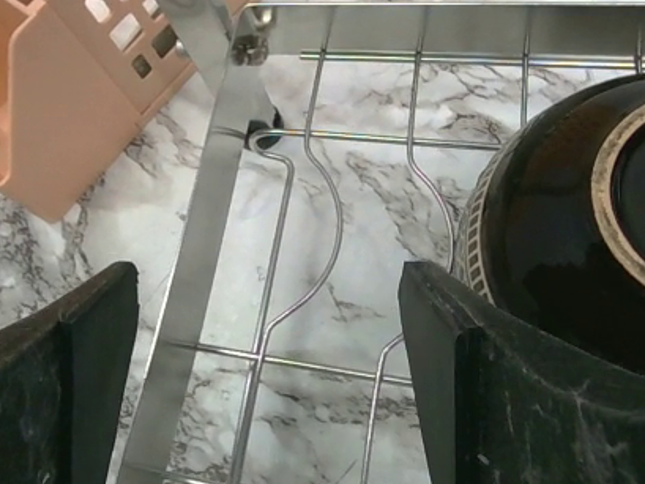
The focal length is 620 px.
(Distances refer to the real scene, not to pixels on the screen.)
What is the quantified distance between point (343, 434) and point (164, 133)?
6.44 inches

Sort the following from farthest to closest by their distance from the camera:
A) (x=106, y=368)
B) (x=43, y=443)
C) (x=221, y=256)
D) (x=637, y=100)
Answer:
(x=221, y=256)
(x=637, y=100)
(x=106, y=368)
(x=43, y=443)

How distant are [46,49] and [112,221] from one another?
3.39 inches

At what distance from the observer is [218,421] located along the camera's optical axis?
0.810 feet

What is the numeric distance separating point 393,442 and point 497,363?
0.510 feet

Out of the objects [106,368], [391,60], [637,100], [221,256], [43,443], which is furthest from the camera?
[221,256]

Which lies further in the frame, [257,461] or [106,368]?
[257,461]

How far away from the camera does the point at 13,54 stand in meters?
0.222

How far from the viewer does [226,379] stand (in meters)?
0.252

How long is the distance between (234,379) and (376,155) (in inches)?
4.42

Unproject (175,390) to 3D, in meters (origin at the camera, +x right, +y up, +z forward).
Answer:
(-0.046, -0.046, 0.198)

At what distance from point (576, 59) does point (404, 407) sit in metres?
0.140

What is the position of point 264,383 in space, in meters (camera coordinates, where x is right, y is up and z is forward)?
(-0.023, -0.055, 0.249)

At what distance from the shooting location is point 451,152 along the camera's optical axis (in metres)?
0.268

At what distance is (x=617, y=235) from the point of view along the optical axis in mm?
132

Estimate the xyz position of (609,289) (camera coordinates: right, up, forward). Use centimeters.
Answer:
(6.1, -1.0, 13.6)

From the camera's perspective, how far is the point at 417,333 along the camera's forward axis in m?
0.133

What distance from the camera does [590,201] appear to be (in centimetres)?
13.7

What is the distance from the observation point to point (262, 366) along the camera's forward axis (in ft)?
0.816

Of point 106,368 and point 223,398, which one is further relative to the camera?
point 223,398

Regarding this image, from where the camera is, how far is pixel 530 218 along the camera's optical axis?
152 millimetres

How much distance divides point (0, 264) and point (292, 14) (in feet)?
0.608
